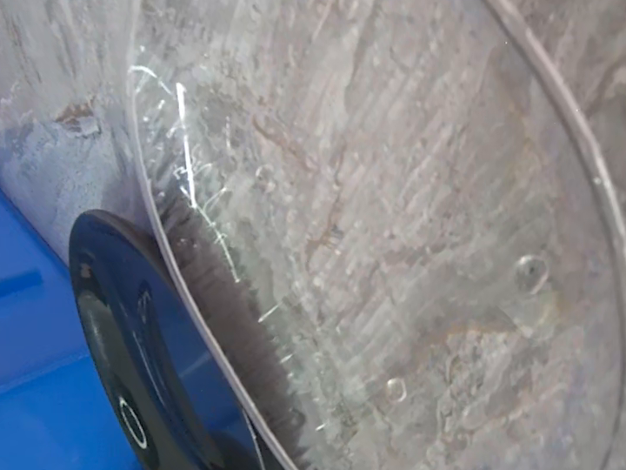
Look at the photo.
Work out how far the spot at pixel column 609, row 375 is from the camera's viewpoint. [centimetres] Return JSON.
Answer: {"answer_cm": 10.0}
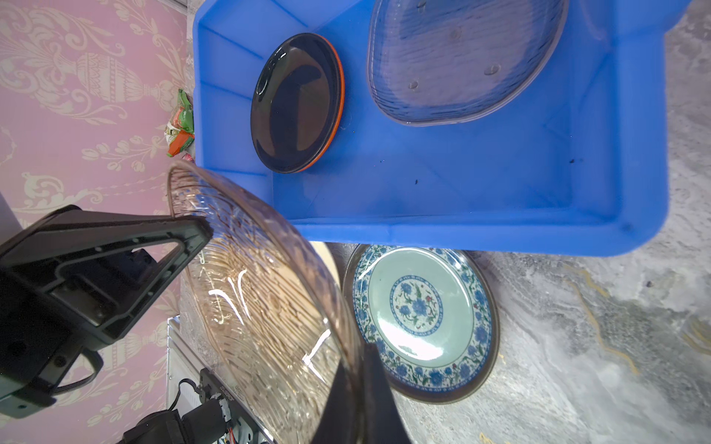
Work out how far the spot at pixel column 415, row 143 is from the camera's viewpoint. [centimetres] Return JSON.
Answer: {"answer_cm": 23.3}
